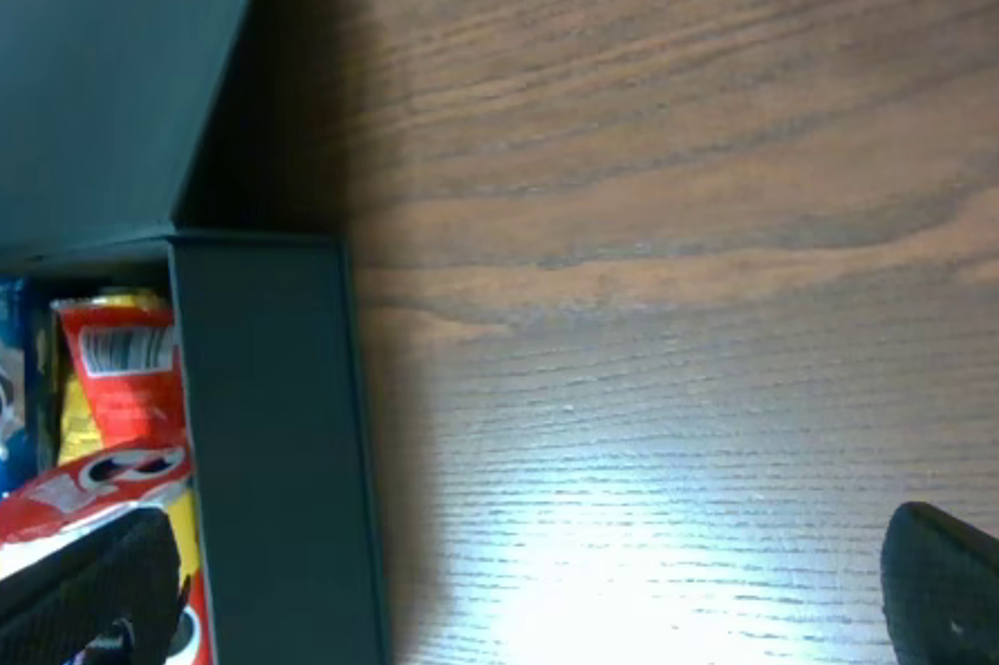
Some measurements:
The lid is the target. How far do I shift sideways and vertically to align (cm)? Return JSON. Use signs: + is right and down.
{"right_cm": -17.4, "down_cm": -0.6}
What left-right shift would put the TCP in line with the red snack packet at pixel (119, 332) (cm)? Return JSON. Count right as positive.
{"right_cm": -15.4}
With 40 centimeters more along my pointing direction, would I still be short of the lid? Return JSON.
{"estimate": false}
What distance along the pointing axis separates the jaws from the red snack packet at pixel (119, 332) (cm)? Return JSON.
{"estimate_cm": 17.4}
